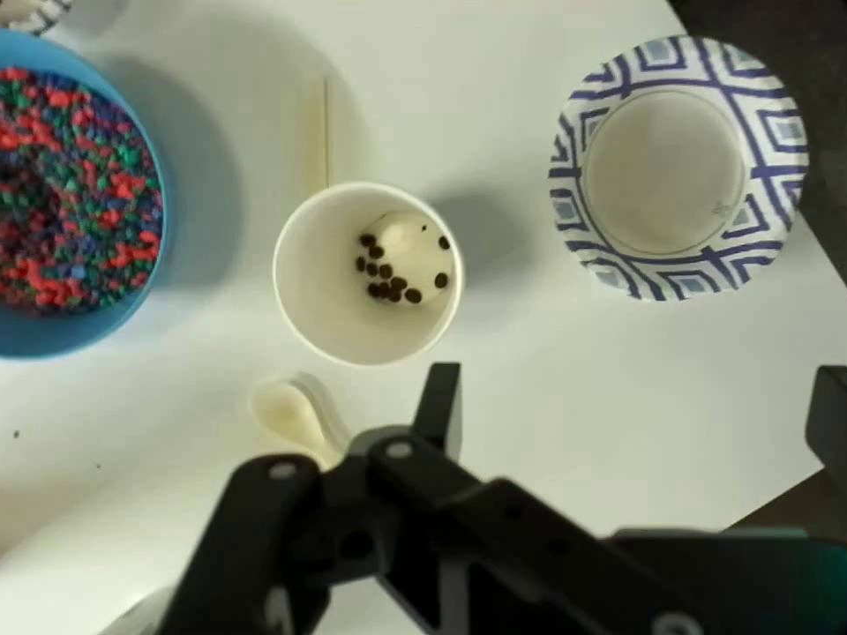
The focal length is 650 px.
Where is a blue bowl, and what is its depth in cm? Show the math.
Pixel: (71, 334)
Edges: (59, 48), (59, 354)
Size in the image = 354 - 48 = 306 px
Real size ≈ 16.2 cm
Depth = focal length × real size / size in the image = 650 × 16.2 / 306 = 34.4 cm
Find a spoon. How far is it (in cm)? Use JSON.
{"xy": [288, 414], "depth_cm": 42.7}
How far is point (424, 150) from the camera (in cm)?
39.9
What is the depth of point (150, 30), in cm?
38.7
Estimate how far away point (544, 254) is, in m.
0.409
